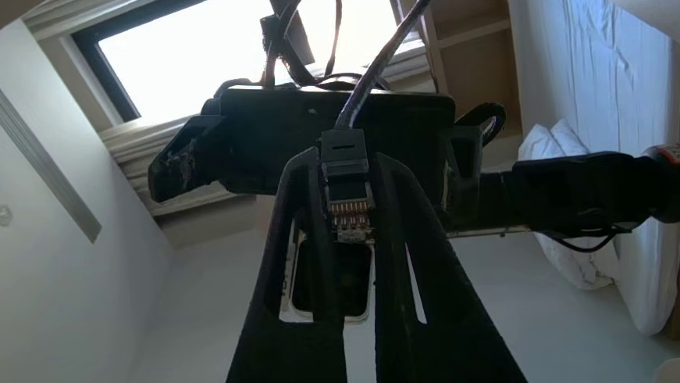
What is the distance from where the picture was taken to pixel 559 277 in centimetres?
240.4

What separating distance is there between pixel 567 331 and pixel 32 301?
7.398ft

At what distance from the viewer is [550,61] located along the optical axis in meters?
2.132

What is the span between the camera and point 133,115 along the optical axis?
310.2 centimetres

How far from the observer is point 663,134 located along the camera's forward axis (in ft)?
4.524

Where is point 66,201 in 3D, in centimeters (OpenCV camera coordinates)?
(-137.7, 4.9, 247.3)

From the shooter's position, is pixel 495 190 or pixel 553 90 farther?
pixel 553 90

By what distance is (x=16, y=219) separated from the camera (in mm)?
2122

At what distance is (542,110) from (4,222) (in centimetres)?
244.4

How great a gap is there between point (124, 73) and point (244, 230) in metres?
1.282

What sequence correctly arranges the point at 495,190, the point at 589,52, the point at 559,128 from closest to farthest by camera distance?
the point at 495,190 < the point at 589,52 < the point at 559,128

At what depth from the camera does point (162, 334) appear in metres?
2.831

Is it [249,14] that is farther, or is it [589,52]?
[249,14]

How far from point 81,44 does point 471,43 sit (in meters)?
2.235

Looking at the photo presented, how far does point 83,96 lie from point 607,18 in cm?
269.3

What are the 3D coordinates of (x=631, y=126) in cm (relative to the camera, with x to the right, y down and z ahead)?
(85.6, -19.3, 155.5)

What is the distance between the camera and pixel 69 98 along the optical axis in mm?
2690

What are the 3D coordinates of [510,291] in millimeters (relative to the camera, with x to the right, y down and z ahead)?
(790, 462, 2429)

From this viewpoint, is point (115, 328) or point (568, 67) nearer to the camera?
point (568, 67)

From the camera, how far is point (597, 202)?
1.848 feet

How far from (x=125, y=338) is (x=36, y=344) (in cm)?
62.6

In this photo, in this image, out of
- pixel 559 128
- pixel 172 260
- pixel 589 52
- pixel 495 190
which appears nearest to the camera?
pixel 495 190

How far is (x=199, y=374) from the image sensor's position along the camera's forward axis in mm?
2521
